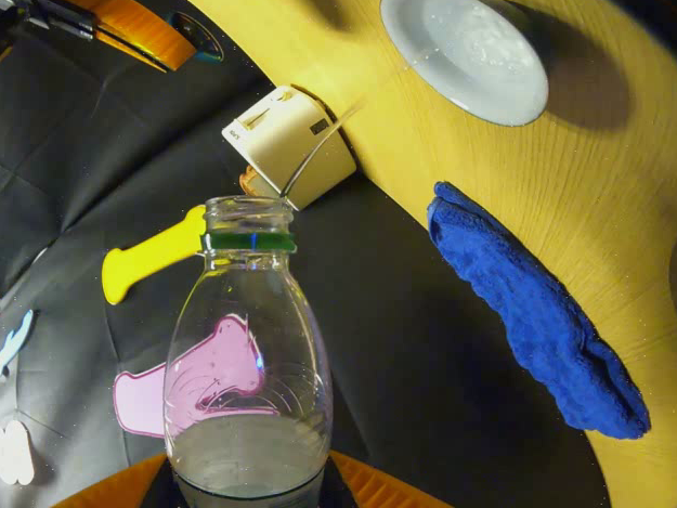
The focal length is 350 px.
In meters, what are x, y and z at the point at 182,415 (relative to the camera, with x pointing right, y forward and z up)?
(-0.042, 0.080, -0.052)

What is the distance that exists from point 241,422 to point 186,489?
0.035 metres

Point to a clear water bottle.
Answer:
[249,389]

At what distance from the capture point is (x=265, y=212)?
0.098 meters

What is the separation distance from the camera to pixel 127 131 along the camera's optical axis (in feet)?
1.766

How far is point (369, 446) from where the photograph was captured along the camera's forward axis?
1.067ft

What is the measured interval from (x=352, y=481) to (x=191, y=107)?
631mm

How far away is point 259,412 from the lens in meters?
0.083

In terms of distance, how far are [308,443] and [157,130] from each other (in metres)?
0.648

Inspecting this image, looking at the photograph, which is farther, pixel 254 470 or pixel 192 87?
pixel 192 87

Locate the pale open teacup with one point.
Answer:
[464,53]

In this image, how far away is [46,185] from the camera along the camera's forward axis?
56.1 centimetres

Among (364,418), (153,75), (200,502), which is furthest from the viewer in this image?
(153,75)

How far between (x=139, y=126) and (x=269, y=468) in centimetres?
66.9

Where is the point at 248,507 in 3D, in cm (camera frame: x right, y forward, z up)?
(-2.0, 7.3, -8.3)

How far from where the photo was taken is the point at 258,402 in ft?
0.274

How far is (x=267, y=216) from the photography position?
0.323 feet

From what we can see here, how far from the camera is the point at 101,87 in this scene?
1.526 ft

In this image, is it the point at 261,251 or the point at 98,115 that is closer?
the point at 261,251
